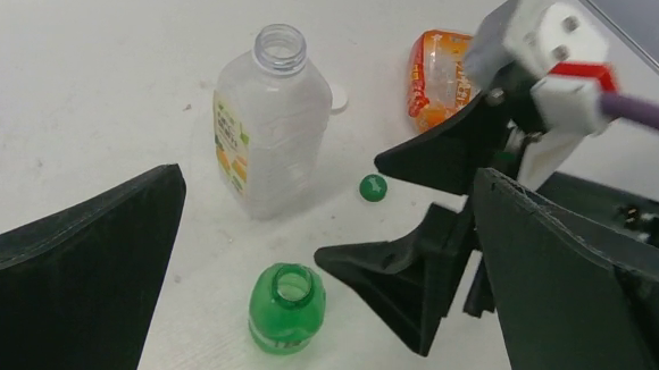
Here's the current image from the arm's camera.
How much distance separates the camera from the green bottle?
about 33.6cm
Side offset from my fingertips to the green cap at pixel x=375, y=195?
3.8cm to the right
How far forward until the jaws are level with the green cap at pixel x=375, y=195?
about 20.0cm
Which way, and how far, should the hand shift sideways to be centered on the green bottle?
3.3cm to the left
